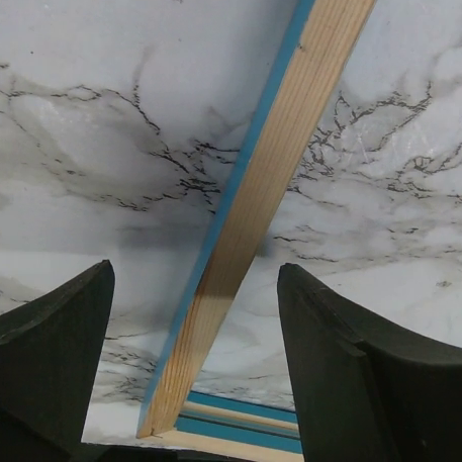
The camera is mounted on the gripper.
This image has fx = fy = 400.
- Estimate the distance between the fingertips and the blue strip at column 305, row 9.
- 3.7 in
